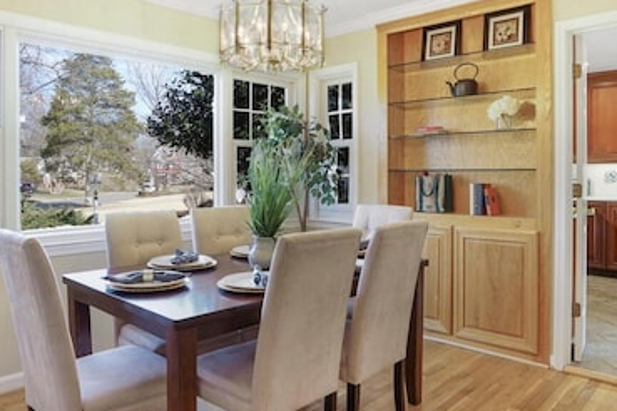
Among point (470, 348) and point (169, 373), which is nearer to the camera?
point (169, 373)

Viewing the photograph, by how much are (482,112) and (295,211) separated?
1.92 metres

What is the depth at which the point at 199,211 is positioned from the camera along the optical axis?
313cm

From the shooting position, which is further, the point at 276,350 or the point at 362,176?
the point at 362,176

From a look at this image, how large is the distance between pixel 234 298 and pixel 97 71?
2.30m

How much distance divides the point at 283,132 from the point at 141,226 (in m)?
1.69

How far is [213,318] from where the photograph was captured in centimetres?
178

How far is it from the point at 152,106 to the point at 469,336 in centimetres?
291

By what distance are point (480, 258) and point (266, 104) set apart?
2.28 m

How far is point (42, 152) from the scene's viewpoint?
10.6 feet

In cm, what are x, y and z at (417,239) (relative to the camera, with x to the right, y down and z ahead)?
(51, 16, 235)

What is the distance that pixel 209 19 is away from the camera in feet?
13.0

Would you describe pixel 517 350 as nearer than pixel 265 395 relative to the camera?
No

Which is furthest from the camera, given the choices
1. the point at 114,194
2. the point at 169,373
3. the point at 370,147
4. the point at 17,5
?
the point at 370,147

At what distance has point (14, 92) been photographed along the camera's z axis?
2984mm

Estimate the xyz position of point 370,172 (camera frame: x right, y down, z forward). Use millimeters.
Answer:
(534, -286, 4291)

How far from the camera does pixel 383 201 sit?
414cm

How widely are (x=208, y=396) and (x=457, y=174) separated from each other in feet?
8.97

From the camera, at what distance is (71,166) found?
337 cm

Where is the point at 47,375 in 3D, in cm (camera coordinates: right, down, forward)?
(-87, 57, 172)

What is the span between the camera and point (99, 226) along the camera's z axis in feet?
11.5

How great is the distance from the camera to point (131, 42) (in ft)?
11.5

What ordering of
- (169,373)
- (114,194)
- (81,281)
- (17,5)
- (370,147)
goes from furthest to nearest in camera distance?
1. (370,147)
2. (114,194)
3. (17,5)
4. (81,281)
5. (169,373)
